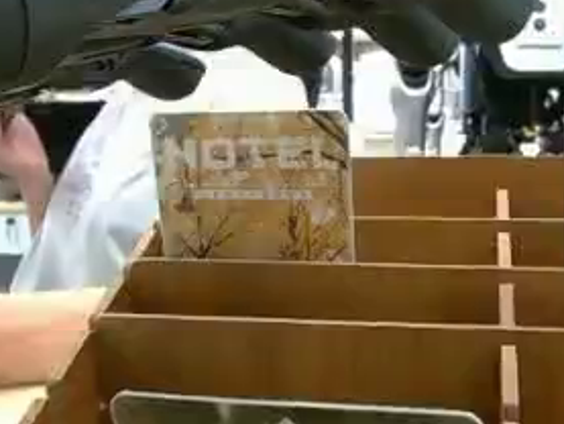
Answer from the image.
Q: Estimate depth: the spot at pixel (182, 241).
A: approximately 23.7 centimeters
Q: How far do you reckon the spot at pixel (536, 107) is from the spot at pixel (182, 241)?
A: approximately 179.8 centimeters
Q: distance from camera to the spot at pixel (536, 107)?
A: approximately 192.0 centimeters
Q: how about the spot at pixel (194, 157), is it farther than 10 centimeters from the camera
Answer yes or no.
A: yes
